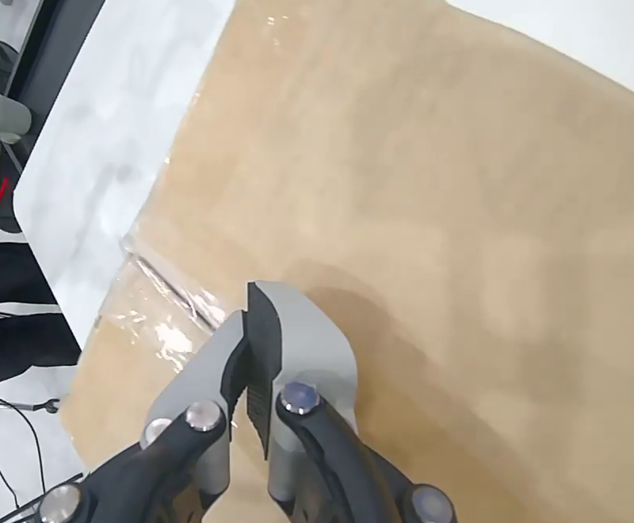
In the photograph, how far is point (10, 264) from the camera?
0.713 meters

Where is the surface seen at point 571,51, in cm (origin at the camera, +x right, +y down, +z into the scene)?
(14.3, -11.7, 23.1)

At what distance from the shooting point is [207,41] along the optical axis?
332 millimetres

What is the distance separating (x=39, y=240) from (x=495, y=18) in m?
0.502

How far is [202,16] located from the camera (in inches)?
13.13

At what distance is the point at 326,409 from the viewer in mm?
79

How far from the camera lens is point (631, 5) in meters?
0.219

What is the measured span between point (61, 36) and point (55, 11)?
0.050 m

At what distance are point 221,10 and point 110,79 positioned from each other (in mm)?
147

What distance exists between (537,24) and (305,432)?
0.881 ft

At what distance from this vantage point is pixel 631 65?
0.220 meters

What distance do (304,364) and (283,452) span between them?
0.067 ft

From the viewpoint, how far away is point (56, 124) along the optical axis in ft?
1.366

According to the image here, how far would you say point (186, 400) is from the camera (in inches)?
3.33

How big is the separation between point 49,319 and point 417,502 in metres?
1.065

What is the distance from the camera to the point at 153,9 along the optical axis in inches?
14.00

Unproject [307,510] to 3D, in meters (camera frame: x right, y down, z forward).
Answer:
(-0.002, 0.052, 0.076)

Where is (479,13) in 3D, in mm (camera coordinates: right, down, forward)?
(99, -150, 248)
